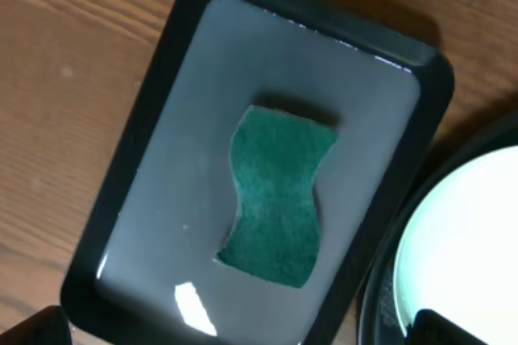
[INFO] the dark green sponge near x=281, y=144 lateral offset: 0.029 meters right
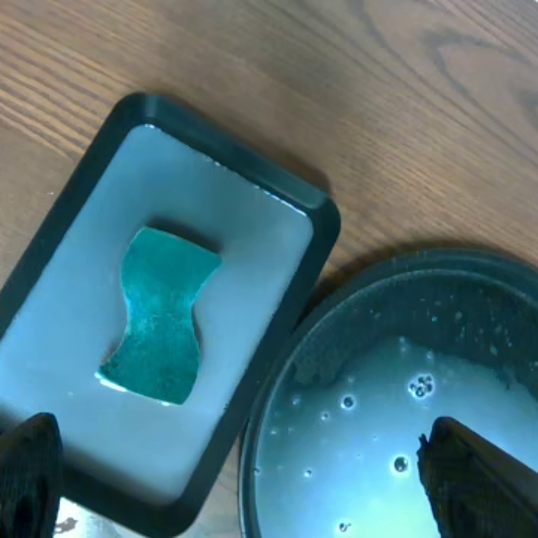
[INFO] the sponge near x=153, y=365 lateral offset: 0.064 meters left
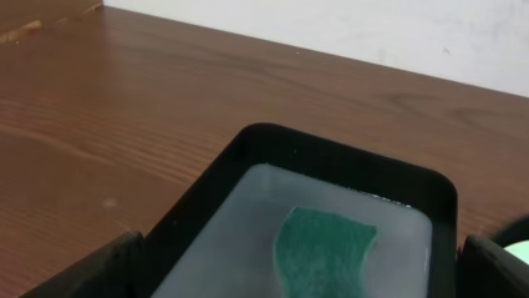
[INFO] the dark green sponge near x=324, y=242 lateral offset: 0.015 meters right
